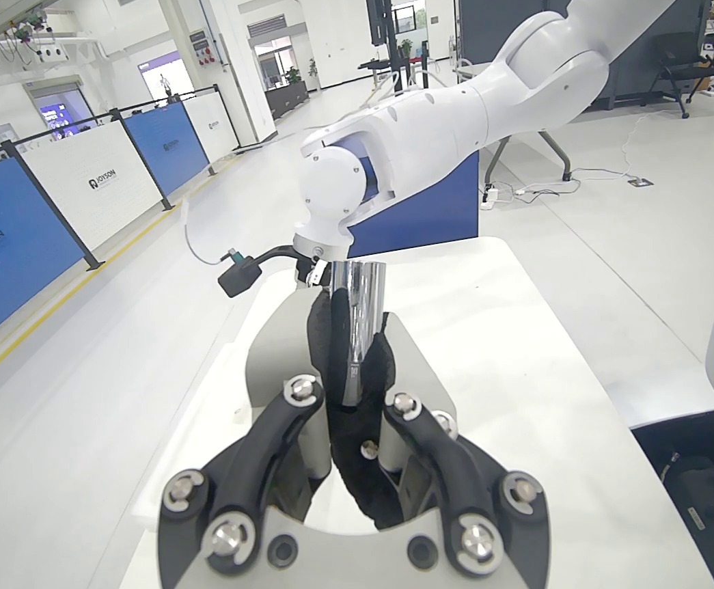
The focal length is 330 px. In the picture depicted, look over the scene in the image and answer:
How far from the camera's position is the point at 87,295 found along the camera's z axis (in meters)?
2.591

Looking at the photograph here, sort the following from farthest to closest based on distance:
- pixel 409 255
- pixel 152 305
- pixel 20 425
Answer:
pixel 152 305 > pixel 20 425 > pixel 409 255

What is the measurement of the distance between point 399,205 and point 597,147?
297.0 cm

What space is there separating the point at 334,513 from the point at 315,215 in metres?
0.340

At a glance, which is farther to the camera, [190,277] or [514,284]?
[190,277]

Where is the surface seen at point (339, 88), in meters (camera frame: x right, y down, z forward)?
(-0.353, -4.258, 7.000)

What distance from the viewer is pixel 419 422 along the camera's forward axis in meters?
0.082

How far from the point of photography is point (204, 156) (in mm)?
5039

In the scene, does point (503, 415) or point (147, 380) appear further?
point (147, 380)

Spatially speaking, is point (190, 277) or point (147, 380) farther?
point (190, 277)

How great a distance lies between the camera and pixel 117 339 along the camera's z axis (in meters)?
1.955

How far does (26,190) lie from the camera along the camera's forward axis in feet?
8.373

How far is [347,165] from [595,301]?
4.808 feet

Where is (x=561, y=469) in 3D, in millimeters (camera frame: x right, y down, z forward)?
(223, 189, 332)

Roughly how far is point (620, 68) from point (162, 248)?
5.036 meters

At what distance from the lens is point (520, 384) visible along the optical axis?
438 millimetres

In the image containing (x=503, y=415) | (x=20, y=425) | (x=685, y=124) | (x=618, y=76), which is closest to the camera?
(x=503, y=415)

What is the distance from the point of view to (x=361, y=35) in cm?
638.7

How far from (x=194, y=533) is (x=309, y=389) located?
1.59 inches

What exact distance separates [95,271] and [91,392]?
75.39 inches

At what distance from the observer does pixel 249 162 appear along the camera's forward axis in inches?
206.73

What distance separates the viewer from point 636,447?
1.087 feet

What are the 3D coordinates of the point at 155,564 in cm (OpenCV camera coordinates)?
(-22.4, 29.8, 32.2)
